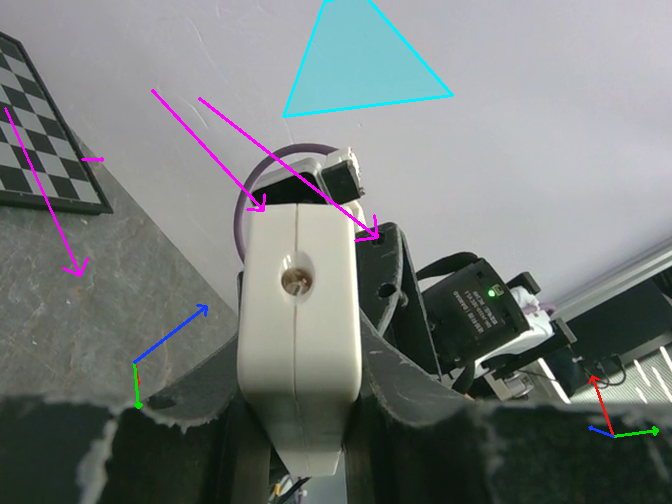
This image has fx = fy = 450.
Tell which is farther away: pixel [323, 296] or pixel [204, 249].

pixel [204, 249]

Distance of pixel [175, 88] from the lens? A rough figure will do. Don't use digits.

seventy-one centimetres

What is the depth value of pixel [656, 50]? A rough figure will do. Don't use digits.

seventy centimetres

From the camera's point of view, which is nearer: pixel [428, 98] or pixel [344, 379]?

pixel [344, 379]

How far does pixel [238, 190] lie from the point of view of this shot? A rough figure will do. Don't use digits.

seventy-seven centimetres

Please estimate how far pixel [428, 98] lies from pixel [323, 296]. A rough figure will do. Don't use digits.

seventy-one centimetres

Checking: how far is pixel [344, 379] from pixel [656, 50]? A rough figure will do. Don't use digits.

eighty-five centimetres

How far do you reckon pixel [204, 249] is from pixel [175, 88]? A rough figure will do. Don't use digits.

twenty-seven centimetres

